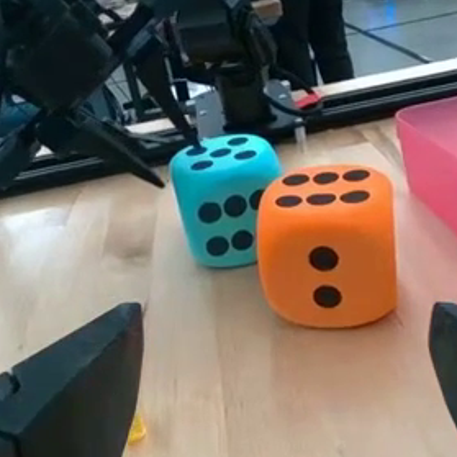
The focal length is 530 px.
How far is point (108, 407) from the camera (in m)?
0.085
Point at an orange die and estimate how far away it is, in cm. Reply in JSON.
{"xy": [328, 205], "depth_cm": 30.5}
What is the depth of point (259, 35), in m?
0.571
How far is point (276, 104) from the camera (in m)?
0.627
